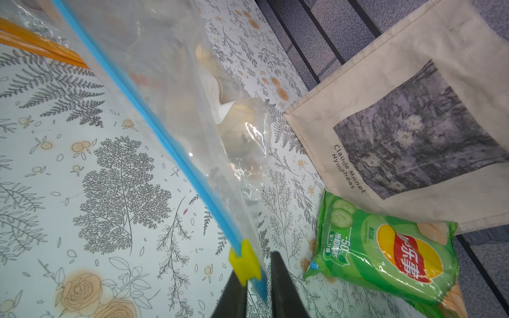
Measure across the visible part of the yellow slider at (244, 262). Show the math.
True size ≈ 1.1 cm
Edges: (233, 268), (256, 257)
Size in the image = √((256 - 233)² + (268 - 257)²) = 25 px
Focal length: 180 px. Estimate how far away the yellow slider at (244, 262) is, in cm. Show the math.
Distance = focal length · true size / size in the image = 180 · 1.1 / 25 = 7.9 cm
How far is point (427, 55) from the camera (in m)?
0.25
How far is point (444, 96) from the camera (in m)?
0.23
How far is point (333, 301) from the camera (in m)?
0.29
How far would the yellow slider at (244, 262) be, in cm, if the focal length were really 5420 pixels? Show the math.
Distance = focal length · true size / size in the image = 5420 · 1.1 / 25 = 238.5 cm
